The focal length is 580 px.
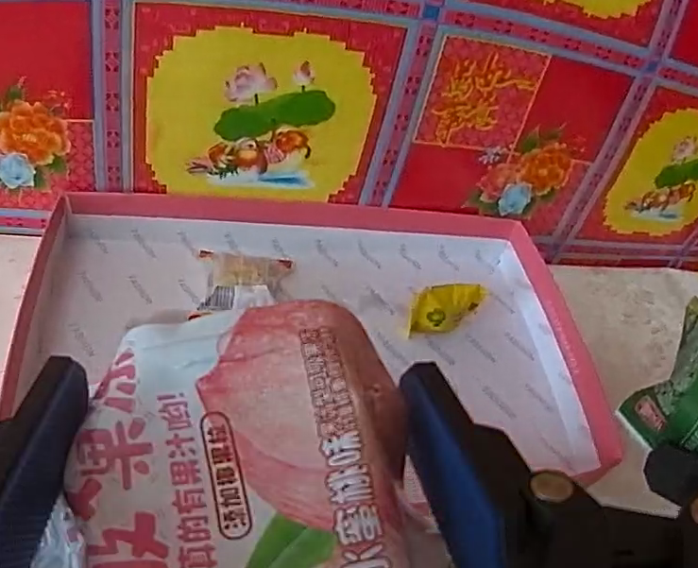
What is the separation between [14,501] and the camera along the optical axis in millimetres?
72

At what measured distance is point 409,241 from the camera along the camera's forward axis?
0.352m

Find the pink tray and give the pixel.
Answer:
(566, 330)

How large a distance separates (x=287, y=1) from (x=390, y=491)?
0.212m

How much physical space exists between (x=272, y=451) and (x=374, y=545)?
0.080 ft

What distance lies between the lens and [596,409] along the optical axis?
0.278 meters

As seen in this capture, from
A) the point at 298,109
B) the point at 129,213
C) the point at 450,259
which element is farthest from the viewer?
the point at 450,259

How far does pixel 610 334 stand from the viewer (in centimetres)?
35.8

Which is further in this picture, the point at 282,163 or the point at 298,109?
the point at 282,163

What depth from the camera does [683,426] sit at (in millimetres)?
165

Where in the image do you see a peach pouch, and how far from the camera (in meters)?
[245, 481], 0.094 meters

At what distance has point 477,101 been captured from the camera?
292 millimetres

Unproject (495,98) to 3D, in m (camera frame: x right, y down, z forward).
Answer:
(0.081, -0.096, 0.293)

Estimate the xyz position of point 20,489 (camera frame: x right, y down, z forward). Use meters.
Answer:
(-0.049, 0.034, 0.075)

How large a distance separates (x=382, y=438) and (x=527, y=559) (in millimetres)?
38

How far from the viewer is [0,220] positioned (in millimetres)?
288

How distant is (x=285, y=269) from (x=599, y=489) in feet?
0.696

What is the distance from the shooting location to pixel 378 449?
101 millimetres

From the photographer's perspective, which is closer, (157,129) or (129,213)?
(157,129)
